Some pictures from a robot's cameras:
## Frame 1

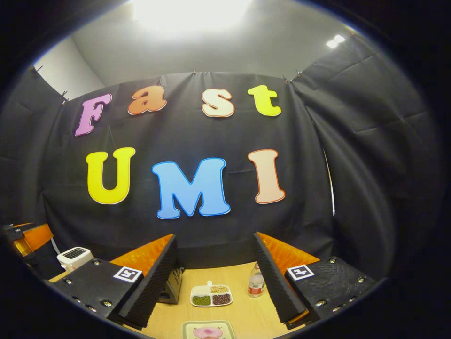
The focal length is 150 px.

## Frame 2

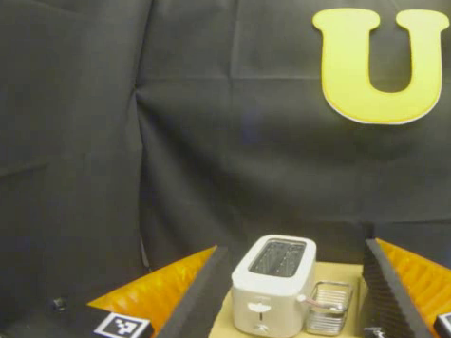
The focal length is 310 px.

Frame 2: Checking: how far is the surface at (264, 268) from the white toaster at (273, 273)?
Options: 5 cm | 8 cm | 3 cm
3 cm
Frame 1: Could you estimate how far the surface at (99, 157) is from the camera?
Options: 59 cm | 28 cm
59 cm
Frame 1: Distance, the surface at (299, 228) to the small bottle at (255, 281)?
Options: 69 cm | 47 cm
47 cm
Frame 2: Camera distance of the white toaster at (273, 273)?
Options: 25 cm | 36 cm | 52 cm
52 cm
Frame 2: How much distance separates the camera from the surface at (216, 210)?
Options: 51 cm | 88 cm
88 cm
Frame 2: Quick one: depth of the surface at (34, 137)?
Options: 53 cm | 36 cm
53 cm
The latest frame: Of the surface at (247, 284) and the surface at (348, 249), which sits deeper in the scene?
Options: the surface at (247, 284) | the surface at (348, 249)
the surface at (348, 249)
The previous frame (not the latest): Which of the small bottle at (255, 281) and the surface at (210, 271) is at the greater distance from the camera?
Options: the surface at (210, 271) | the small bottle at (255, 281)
the surface at (210, 271)
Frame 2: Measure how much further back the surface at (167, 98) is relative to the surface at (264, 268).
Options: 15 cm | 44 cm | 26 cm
26 cm
